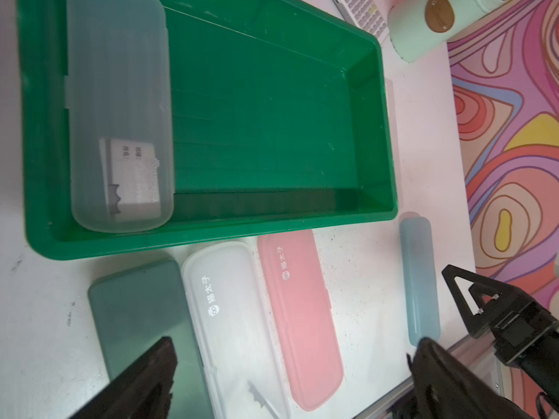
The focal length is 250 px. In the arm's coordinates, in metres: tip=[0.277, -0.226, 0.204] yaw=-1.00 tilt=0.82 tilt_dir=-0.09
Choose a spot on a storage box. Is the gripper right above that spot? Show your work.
Storage box: pixel (264, 127)
Spot straight below the gripper: (194, 291)
Offset right in the image: about 0.076 m
Offset up in the image: about 0.178 m
Image right, in the arm's axes = (cos(yaw), sin(yaw)) = (cos(-1.00), sin(-1.00)) = (0.540, -0.841)
Image up, in the arm's axes = (-sin(yaw), cos(yaw)) = (0.841, 0.540)
Move = offset right * image right + offset up * image up = 0.076 * (0.540, -0.841) + 0.178 * (0.841, 0.540) = (0.191, 0.032) m
New position = tip + move = (0.277, -0.226) + (0.191, 0.032) = (0.468, -0.194) m
Distance to move = sqrt(0.191^2 + 0.032^2) = 0.194 m
Lined up (within 0.02 m)? 0.194 >= 0.02, so no
